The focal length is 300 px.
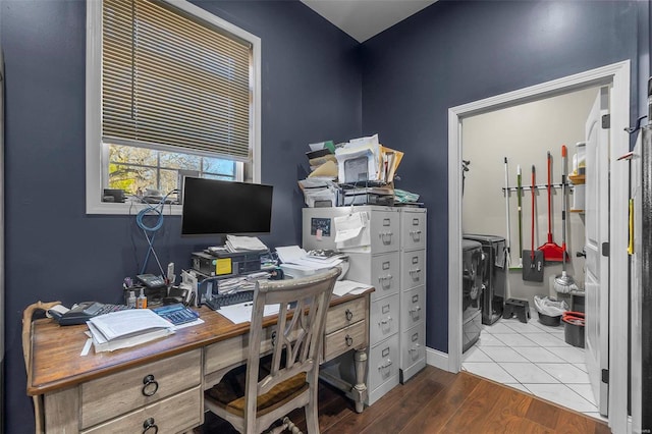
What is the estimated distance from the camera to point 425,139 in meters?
2.74

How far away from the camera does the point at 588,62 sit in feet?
6.35

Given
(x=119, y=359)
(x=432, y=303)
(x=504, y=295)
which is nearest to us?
(x=119, y=359)

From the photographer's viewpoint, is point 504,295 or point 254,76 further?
point 504,295

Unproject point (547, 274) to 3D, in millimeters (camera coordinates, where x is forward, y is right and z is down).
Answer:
(3873, 2819, 732)

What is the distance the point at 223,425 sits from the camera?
6.09 ft

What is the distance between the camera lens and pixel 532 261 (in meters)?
3.90

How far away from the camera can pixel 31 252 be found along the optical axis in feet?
4.65

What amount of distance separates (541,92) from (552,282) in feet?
8.97

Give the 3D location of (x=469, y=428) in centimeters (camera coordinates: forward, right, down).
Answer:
(184, 87, 128)

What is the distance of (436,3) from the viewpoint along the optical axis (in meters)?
2.66

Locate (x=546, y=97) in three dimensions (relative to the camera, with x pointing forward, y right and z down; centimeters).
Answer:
(214, 155, -84)

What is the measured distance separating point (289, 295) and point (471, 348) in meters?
2.47

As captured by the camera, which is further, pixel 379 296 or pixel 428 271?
pixel 428 271

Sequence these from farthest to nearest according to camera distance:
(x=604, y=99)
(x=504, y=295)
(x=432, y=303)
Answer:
(x=504, y=295) > (x=432, y=303) > (x=604, y=99)

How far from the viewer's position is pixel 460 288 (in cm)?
255

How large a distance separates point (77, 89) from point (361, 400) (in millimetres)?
2400

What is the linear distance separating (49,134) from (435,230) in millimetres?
2632

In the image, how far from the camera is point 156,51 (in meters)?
1.83

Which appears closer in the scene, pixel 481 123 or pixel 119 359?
pixel 119 359

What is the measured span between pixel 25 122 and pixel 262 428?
174 centimetres

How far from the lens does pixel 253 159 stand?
2275 mm

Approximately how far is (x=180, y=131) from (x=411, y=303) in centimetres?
209
